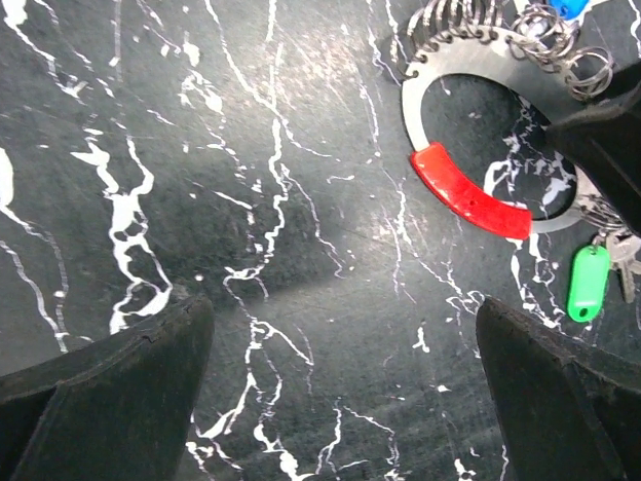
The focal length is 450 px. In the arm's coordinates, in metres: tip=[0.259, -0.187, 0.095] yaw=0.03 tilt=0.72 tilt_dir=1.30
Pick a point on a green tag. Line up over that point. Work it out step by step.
Green tag: at (590, 276)
Where the gripper would land: (306, 256)
Gap right in the image ≈ 0.166 m
Gap up in the image ≈ -0.020 m
Image right, in the arm's axes = (cos(yaw), sin(yaw)) = (cos(0.03), sin(0.03)) = (1.000, 0.030)
Image up, in the arm's axes = (-sin(yaw), cos(yaw)) = (-0.030, 1.000)
Move = gap right × image right + gap up × image up = 0.166 × (1.000, 0.030) + (-0.020) × (-0.030, 1.000) = (0.167, -0.015) m
Goal = tip + move = (0.259, -0.187) + (0.167, -0.015) = (0.426, -0.202) m
Length of the move = √(0.167² + (-0.015)²) = 0.168 m
Lined up already (within 0.02 m)? 0.168 ≥ 0.02, so no
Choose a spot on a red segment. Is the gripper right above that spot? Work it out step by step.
Red segment: at (504, 220)
Where the gripper would land: (306, 256)
Gap right in the image ≈ 0.107 m
Gap up in the image ≈ 0.016 m
Image right, in the arm's axes = (cos(yaw), sin(yaw)) = (cos(0.03), sin(0.03)) = (1.000, 0.030)
Image up, in the arm's axes = (-sin(yaw), cos(yaw)) = (-0.030, 1.000)
Move = gap right × image right + gap up × image up = 0.107 × (1.000, 0.030) + 0.016 × (-0.030, 1.000) = (0.107, 0.019) m
Goal = tip + move = (0.259, -0.187) + (0.107, 0.019) = (0.366, -0.168) m
Length of the move = √(0.107² + 0.019²) = 0.109 m
Lined up (within 0.02 m)? 0.109 ≥ 0.02, so no
